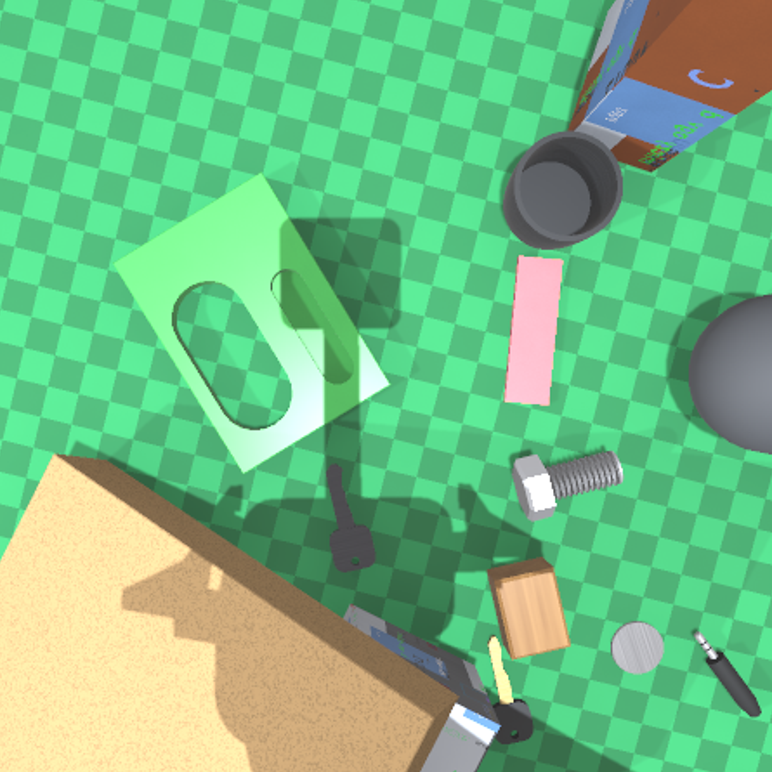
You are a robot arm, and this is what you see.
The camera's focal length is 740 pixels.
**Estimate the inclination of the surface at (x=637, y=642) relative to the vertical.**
90°

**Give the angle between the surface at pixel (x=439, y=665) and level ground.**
90°

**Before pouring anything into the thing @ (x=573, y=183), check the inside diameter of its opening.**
4 cm

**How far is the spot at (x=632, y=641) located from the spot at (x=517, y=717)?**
6 cm

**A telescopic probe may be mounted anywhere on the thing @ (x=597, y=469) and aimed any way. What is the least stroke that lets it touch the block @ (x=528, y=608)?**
2 cm

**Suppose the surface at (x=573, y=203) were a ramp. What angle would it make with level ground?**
0°

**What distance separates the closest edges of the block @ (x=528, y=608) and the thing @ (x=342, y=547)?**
5 cm

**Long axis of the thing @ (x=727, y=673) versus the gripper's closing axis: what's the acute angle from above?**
54°

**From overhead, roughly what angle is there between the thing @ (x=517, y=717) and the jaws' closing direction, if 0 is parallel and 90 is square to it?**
78°

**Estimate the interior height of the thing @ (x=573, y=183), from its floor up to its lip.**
3 cm

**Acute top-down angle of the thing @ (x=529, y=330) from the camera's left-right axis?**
85°

